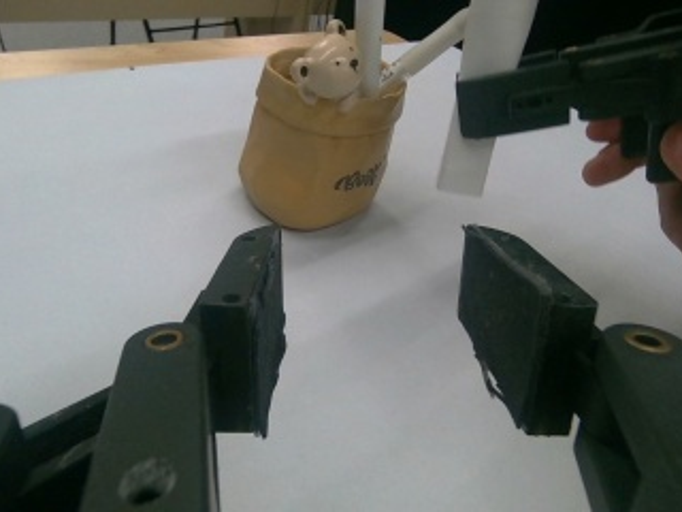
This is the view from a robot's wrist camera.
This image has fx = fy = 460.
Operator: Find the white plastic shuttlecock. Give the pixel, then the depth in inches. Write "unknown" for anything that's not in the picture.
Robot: unknown
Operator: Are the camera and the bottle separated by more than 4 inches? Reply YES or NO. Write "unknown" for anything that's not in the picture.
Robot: unknown
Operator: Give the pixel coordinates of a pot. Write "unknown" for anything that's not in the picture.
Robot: column 318, row 161
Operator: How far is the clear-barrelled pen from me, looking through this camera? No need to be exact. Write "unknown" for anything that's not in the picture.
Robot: unknown
